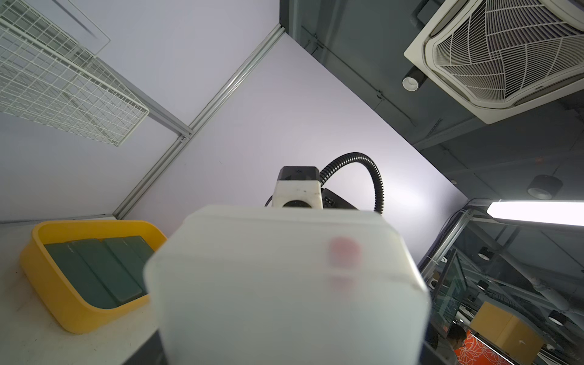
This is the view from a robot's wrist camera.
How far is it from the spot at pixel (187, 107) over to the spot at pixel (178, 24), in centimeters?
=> 25.7 cm.
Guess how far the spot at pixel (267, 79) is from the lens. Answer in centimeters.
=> 81.6 cm.
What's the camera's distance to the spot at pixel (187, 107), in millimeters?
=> 704 mm.
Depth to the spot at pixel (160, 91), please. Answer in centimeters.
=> 56.6 cm.
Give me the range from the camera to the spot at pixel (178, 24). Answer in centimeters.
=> 48.9 cm.
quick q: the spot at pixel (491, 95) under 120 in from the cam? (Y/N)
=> Y.
